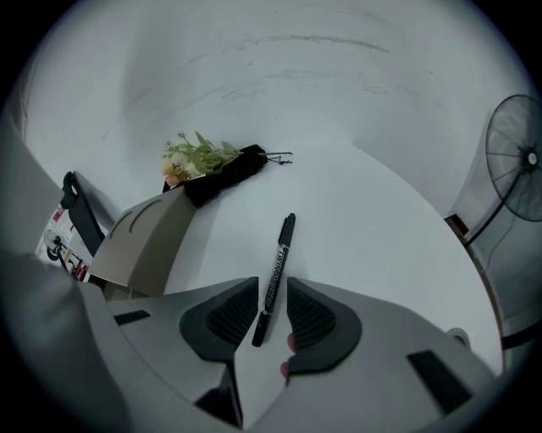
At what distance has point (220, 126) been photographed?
306 mm

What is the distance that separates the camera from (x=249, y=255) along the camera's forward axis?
0.146 meters

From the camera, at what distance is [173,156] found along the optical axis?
0.242 meters

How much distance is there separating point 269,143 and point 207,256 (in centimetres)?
34.1

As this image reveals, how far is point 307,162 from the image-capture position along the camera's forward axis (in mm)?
282

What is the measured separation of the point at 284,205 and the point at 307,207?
0.115 ft

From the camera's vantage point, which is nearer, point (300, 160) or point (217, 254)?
point (217, 254)

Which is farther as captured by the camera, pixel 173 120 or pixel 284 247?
pixel 173 120

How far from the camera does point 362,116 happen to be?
0.926ft

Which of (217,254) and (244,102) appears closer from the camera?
(217,254)

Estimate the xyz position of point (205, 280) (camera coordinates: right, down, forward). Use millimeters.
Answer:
(-80, 78, 131)

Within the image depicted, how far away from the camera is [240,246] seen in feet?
0.516

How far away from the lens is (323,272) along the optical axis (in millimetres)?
117

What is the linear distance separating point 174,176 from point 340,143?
0.473 m

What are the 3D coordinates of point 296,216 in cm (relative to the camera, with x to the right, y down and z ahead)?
(3.4, 0.2, 17.6)

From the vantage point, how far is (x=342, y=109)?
276 mm

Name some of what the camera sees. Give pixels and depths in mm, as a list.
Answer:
- black pen (280, 251): 138 mm

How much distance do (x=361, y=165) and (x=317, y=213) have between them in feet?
0.622
